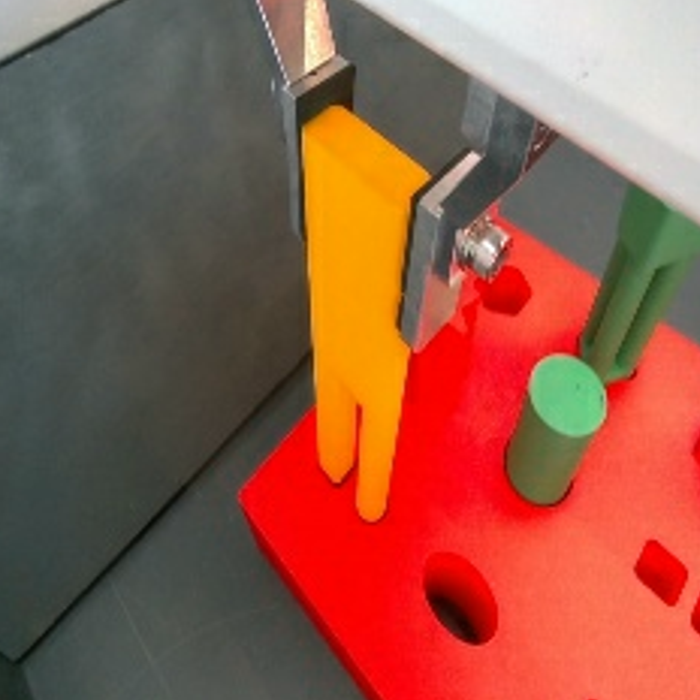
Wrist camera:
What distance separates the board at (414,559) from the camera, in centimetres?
It's roughly 22.8 centimetres from the lens.
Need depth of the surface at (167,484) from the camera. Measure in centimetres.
About 29.7 centimetres.
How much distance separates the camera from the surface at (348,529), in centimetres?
I'd estimate 23.7 centimetres.
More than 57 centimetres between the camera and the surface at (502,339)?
no
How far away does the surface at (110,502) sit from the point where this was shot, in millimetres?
That's 280 millimetres.
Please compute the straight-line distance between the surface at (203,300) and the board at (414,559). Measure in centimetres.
Around 18.1 centimetres.
